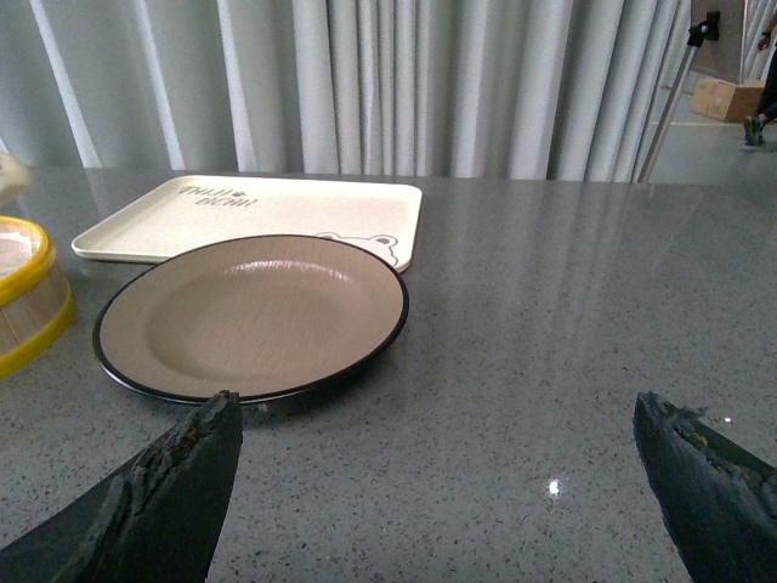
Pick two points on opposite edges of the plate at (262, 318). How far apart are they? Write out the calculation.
Physical size ≈ 21.6 cm
Edge pixels: (93, 346), (407, 293)
Size in pixels = √((407 − 93)² + (346 − 293)²) = 318 px
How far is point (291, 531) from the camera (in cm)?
25.2
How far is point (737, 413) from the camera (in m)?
0.33
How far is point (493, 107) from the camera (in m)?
0.74
